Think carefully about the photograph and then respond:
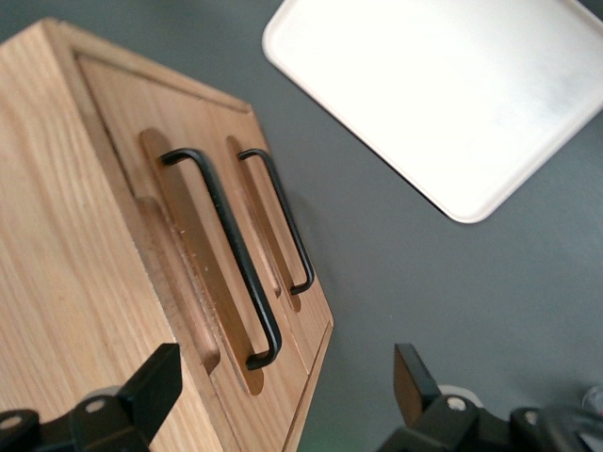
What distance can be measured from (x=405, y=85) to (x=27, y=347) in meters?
0.470

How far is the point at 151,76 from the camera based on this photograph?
28.2 centimetres

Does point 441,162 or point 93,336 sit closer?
point 93,336

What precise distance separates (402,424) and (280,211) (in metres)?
0.389

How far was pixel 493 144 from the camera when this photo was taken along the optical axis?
18.09 inches

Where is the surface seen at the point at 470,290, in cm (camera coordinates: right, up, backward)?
(22.8, -8.9, -50.0)

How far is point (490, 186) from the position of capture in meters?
0.470

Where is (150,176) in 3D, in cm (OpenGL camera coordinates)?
(-10.2, 3.3, -23.8)

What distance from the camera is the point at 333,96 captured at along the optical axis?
1.606 feet

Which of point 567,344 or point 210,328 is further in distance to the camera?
point 567,344

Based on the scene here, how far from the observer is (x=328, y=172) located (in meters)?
0.512

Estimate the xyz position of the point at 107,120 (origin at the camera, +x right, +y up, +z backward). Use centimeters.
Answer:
(-11.9, 6.4, -21.6)

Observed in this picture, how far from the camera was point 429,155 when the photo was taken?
1.569 feet

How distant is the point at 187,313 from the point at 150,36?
0.473m

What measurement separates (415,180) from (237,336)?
0.330 metres

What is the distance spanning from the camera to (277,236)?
424 mm

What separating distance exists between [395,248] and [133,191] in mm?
377

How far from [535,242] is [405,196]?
178 millimetres

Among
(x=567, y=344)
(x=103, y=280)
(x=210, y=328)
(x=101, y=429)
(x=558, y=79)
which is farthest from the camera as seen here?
(x=567, y=344)

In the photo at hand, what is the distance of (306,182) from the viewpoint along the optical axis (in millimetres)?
521

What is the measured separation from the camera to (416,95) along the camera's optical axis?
0.468 metres

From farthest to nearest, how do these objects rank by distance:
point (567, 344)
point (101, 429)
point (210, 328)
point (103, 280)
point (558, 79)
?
point (567, 344) → point (558, 79) → point (210, 328) → point (103, 280) → point (101, 429)

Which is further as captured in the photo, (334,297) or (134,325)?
(334,297)
